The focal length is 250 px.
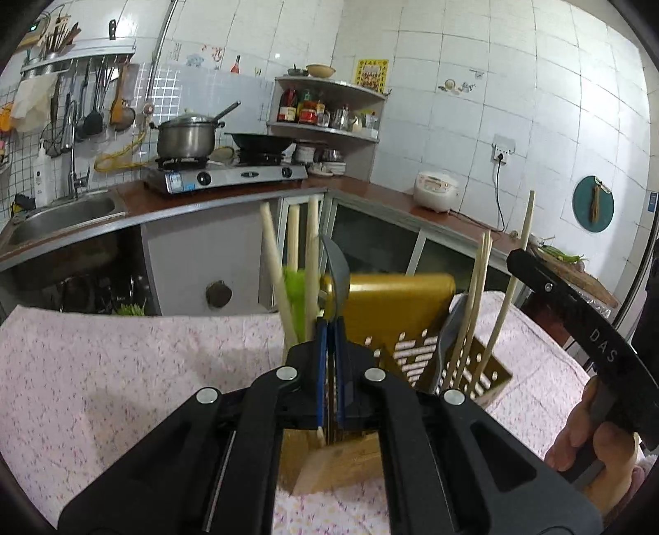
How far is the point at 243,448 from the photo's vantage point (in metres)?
0.043

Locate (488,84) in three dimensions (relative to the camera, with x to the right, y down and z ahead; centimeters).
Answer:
(97.7, -109.9, 104.0)

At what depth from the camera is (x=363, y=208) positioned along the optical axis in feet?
3.890

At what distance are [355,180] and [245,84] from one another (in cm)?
96.5

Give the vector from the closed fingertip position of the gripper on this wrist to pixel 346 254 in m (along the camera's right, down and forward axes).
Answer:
(0.094, -0.081, 1.244)

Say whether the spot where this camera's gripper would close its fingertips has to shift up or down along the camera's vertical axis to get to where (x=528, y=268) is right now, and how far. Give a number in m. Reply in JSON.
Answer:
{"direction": "up", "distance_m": 0.031}

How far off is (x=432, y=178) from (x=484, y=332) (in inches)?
38.90

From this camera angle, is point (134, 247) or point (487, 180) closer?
point (134, 247)

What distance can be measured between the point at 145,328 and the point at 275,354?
0.176 m

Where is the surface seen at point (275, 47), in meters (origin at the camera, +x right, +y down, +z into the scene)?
(-0.340, -1.369, 1.159)

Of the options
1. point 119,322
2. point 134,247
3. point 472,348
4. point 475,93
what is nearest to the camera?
point 472,348

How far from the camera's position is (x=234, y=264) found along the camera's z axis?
105.7 centimetres

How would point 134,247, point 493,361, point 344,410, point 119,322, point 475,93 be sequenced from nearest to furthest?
point 344,410, point 493,361, point 119,322, point 134,247, point 475,93

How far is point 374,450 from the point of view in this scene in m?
0.105

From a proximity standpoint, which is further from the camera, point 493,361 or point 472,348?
point 472,348

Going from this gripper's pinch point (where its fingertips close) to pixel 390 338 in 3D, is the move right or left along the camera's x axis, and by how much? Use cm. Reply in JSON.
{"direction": "right", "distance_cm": 4.5}

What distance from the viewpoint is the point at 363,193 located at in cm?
130.4

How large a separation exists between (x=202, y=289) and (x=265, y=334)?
775mm

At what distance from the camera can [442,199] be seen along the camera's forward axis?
3.797 feet

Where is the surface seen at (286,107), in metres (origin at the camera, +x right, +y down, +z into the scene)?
(-0.276, -0.995, 1.395)

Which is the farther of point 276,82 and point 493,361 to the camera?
point 276,82

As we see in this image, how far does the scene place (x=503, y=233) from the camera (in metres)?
1.263

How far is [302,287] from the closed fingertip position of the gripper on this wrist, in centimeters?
2.6

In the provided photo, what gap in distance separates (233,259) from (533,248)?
4.968 feet

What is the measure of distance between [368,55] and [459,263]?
1602 millimetres

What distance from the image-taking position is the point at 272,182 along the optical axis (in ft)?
3.528

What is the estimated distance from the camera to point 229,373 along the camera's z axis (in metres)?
0.239
